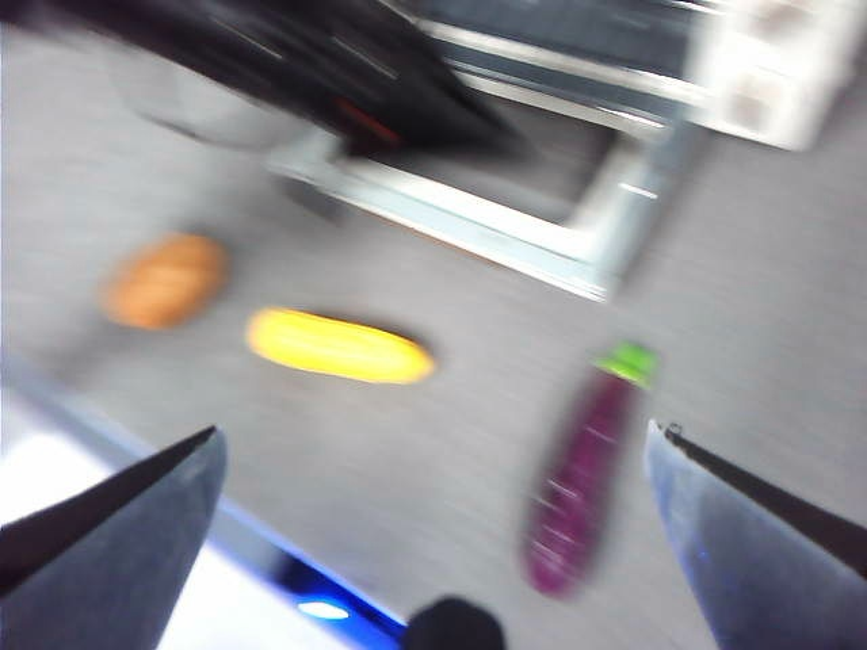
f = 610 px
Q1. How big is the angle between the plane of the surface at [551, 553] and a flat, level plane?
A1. ~8°

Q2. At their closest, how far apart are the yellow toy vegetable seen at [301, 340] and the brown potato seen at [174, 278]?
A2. ~36 millimeters

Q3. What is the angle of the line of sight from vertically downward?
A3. ~24°

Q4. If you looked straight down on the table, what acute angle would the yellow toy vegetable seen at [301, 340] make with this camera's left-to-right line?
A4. ~19°

